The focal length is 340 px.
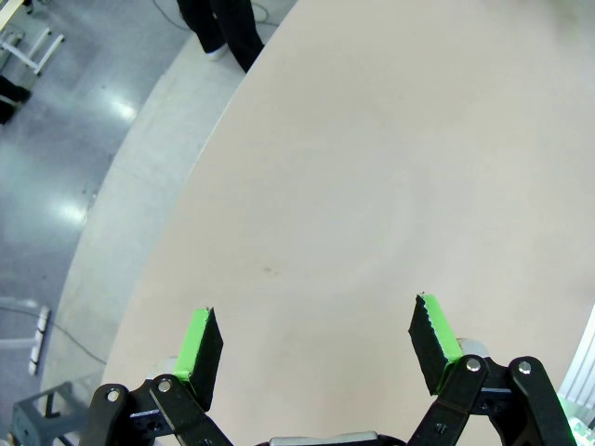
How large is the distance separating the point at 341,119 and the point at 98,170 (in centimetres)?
169.1

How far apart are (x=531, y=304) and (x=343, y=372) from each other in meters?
0.26

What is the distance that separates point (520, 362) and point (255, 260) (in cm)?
36.9

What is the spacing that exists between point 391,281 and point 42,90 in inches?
114.09

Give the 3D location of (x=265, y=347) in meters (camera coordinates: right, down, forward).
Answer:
(-0.041, 0.151, 0.411)

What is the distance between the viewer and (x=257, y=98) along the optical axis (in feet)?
1.56

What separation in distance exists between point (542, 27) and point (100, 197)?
75.74 inches

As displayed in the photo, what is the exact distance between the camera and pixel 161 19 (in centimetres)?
177.9

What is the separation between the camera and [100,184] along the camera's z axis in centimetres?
162.4

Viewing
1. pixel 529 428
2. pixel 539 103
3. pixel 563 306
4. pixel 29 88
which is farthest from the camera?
pixel 29 88

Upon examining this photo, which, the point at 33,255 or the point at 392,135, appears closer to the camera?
the point at 392,135

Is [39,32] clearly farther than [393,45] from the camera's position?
Yes

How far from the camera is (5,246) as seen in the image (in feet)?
5.81

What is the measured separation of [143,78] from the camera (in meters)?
1.70

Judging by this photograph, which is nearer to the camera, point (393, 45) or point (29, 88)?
point (393, 45)

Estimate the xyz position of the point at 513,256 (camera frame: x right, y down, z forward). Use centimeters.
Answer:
(27.2, 3.6, 36.5)

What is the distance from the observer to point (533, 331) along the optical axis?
1.124 feet

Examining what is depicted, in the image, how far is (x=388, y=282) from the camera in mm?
394

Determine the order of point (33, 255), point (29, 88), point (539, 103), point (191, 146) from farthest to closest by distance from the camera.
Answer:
1. point (29, 88)
2. point (33, 255)
3. point (191, 146)
4. point (539, 103)

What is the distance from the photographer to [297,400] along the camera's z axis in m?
0.39

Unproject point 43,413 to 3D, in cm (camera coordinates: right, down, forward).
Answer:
(-143.9, 104.8, 130.6)

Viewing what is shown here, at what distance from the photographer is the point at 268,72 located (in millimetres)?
479

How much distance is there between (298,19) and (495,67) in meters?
0.32
